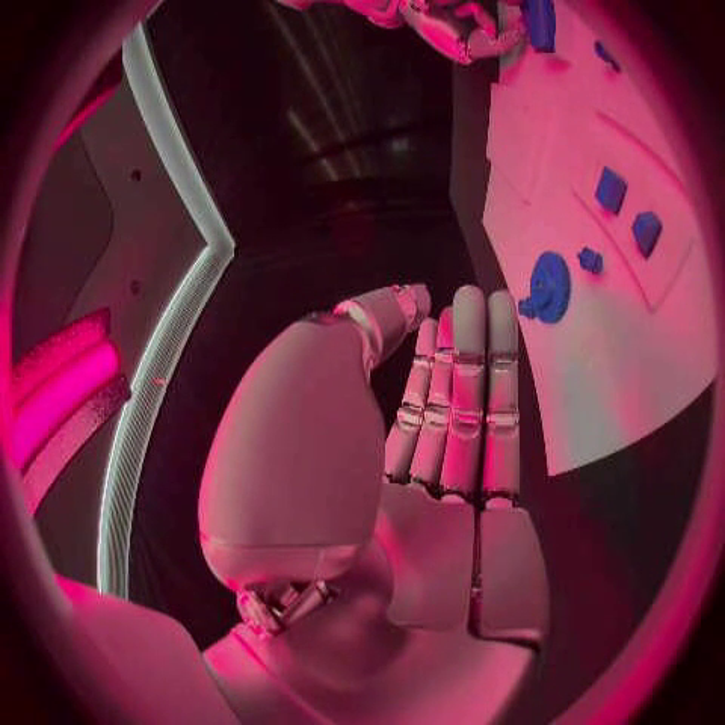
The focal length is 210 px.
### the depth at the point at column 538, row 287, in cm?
16.9 centimeters

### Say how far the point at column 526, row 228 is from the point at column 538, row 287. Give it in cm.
8.4 centimeters

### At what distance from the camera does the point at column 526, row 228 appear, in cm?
19.7 centimeters

